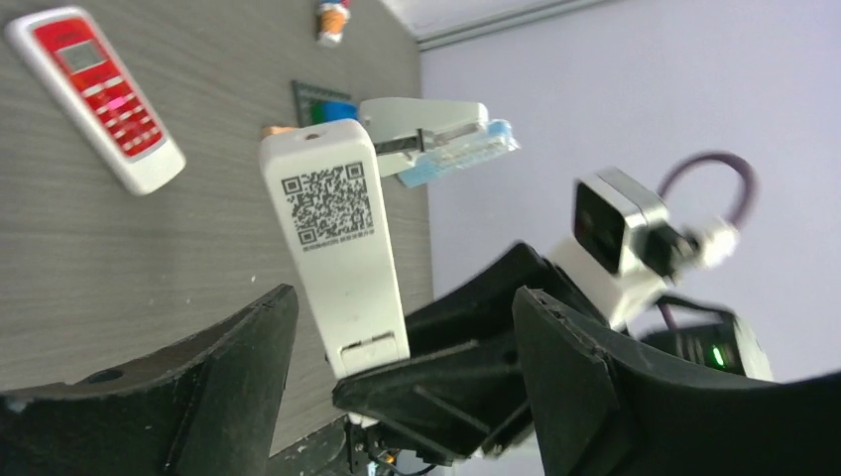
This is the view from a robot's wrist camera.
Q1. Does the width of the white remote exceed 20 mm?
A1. yes

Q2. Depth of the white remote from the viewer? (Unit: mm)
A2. approx. 142 mm

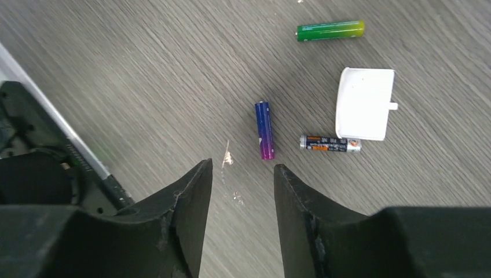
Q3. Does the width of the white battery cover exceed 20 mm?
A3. yes

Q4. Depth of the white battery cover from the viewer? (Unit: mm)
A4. approx. 174 mm

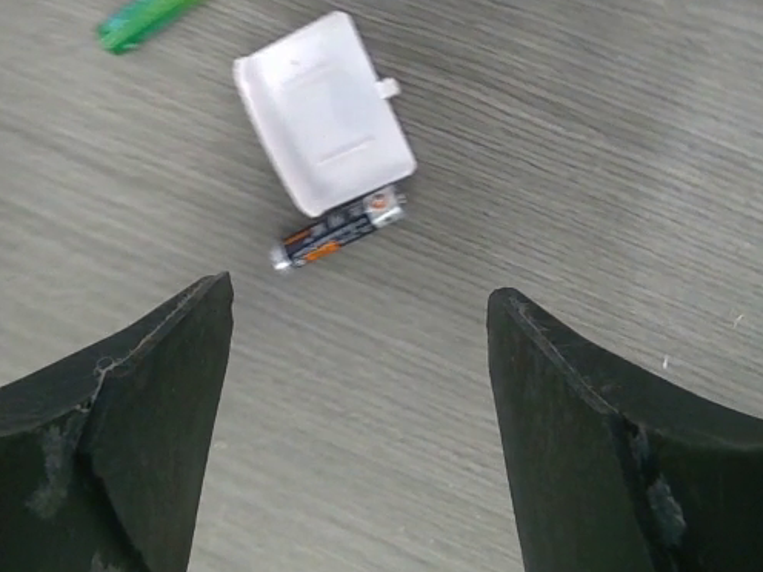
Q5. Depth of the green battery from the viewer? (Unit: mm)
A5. approx. 183 mm

